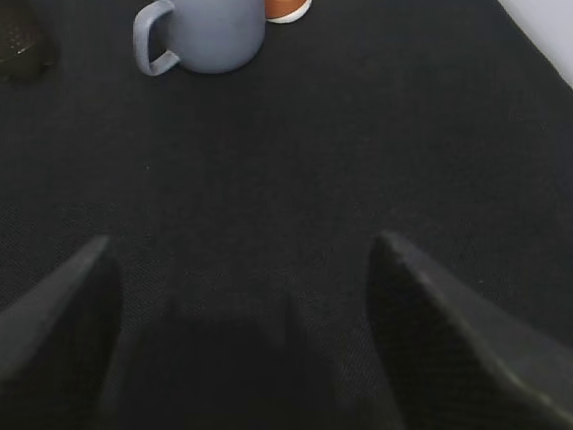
How deep is the grey mug relative to the fingertips, in the gripper's pointing direction? Answer: 20.5 centimetres
Determine if the grey mug is positioned left of the end effector. (Y/N) Answer: Y
How big a vertical shift, in the end effector's frame, aims the gripper at the grey mug? Answer: up by 3.7 centimetres
